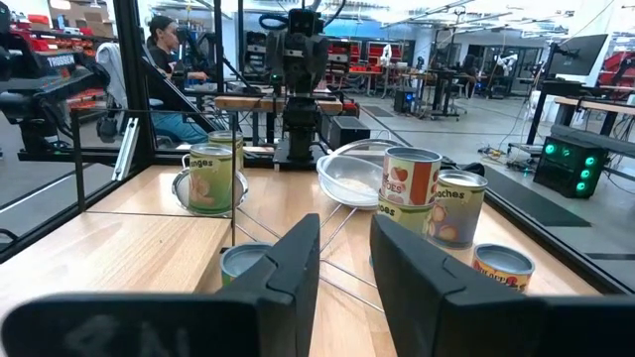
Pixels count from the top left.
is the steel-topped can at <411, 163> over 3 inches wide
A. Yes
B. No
B. No
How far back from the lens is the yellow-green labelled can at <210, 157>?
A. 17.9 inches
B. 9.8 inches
A. 17.9 inches
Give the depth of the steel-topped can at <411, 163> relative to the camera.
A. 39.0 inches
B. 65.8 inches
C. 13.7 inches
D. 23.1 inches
C. 13.7 inches
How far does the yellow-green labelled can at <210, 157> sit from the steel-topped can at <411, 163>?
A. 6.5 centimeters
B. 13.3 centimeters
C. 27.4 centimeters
C. 27.4 centimeters
